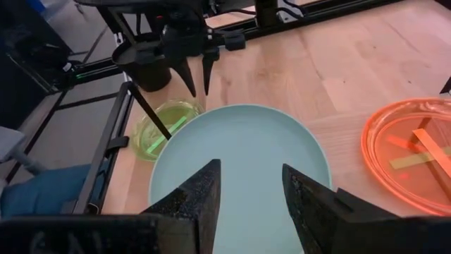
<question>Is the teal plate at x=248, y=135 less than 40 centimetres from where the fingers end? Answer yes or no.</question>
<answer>yes</answer>
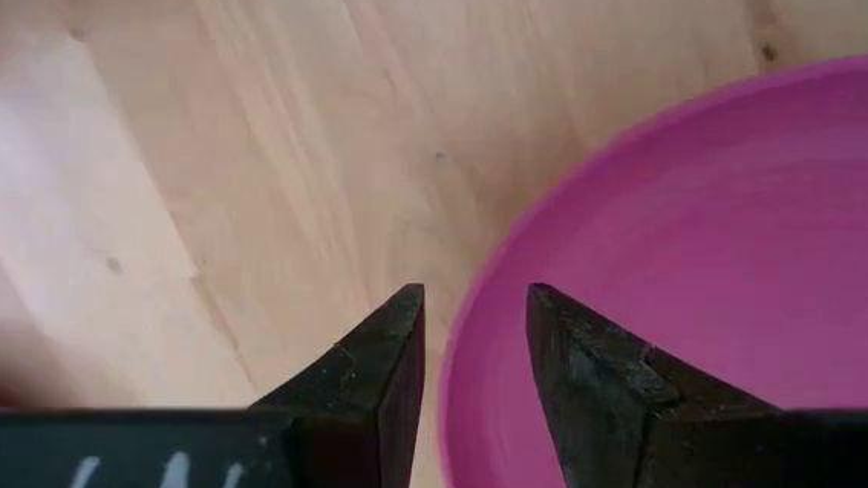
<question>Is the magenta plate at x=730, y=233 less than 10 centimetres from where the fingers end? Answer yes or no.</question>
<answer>yes</answer>
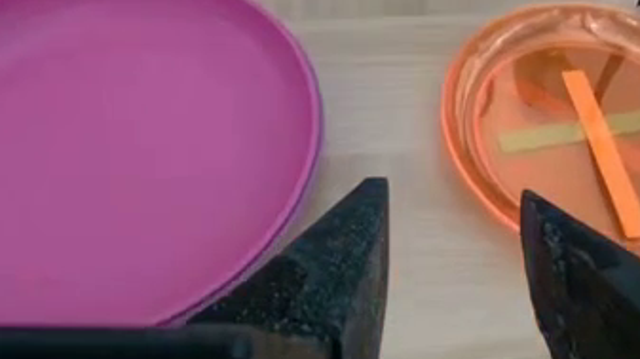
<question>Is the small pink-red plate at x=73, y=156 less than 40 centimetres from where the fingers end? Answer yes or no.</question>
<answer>yes</answer>
